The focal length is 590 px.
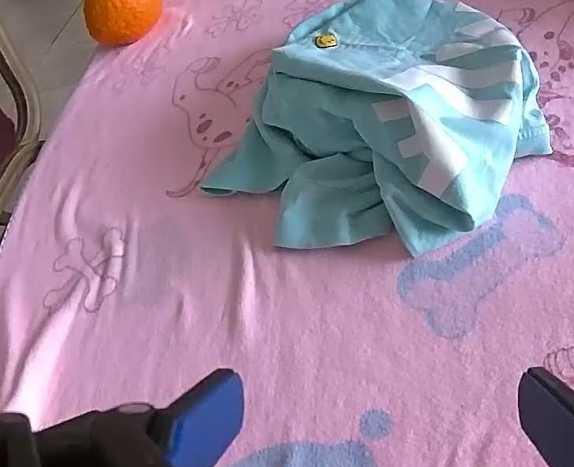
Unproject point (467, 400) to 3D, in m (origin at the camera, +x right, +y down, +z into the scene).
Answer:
(0.097, 0.092, 0.302)

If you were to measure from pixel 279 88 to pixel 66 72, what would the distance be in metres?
1.332

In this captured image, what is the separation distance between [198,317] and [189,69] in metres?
0.293

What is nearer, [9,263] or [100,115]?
[9,263]

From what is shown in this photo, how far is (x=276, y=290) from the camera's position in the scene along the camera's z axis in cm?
38.9

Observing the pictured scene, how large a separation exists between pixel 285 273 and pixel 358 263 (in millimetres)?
51

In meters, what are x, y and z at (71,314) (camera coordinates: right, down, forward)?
(-0.175, 0.064, 0.447)

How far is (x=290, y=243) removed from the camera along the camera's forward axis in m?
0.397

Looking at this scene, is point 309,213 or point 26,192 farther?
point 26,192

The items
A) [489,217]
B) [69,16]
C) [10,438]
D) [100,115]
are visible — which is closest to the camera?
[10,438]

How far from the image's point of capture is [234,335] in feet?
1.249

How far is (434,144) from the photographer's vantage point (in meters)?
0.336

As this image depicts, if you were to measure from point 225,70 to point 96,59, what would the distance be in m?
0.222

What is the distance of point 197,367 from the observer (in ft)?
1.239

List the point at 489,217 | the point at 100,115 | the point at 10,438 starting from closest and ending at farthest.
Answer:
the point at 10,438 → the point at 489,217 → the point at 100,115

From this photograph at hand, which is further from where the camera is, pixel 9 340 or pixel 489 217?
pixel 9 340

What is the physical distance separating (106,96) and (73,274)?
23.5 cm

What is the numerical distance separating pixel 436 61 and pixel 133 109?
0.316 m

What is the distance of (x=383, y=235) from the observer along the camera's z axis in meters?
0.384

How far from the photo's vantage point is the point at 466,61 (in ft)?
1.301

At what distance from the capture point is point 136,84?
23.96 inches

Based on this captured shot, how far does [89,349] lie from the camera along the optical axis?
0.422 metres

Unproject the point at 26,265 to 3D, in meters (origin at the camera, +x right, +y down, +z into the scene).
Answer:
(-0.243, 0.028, 0.507)
